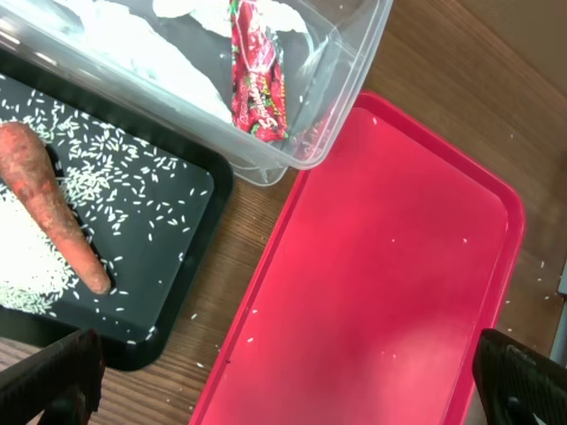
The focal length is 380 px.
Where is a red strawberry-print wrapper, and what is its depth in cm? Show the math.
Location: (258, 105)
Edge pixels: (233, 71), (282, 69)
Size in the image = sqrt((282 - 233)**2 + (71 - 69)**2) = 49 px
Real size ~ 4.6 cm
Depth = focal length * real size / size in the image = 380 * 4.6 / 49 = 35.7 cm
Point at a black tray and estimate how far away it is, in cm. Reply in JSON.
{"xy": [161, 275], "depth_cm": 33.6}
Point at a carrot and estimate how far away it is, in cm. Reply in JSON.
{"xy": [15, 151], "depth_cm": 27.1}
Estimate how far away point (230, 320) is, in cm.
35.9
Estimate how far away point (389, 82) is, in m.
0.431
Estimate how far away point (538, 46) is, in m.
0.485
